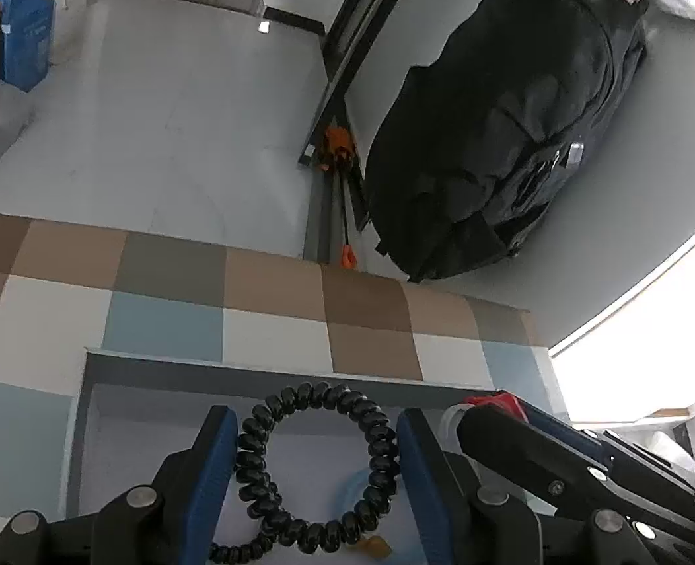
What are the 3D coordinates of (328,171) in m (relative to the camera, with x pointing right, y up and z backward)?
(-0.047, 0.298, -1.066)

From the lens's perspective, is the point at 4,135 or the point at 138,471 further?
the point at 4,135

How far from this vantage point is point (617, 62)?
30.3 cm

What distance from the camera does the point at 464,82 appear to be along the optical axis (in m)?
0.416

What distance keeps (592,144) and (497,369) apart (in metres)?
0.289

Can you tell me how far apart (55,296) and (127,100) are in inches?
42.35

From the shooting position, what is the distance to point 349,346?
242mm

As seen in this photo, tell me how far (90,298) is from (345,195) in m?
0.896

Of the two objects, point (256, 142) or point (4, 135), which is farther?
point (256, 142)

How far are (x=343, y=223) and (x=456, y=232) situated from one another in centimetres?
52.1

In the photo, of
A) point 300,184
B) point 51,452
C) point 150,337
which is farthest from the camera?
point 300,184

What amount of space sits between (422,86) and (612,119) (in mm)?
252

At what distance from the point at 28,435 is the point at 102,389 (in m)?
0.051

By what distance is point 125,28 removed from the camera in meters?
1.269

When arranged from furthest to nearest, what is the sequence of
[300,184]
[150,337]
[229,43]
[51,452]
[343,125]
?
[229,43], [343,125], [300,184], [150,337], [51,452]

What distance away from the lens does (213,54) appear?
1358 millimetres

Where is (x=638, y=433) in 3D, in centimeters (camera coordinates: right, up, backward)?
(93.6, -44.2, -98.1)

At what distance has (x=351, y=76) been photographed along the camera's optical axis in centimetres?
87.6

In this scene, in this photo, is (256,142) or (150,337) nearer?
(150,337)

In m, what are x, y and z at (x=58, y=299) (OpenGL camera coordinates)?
(-0.148, -0.005, -0.172)

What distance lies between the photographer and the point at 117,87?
3.254 ft

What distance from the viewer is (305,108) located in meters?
1.338

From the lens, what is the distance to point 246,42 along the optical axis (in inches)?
61.72
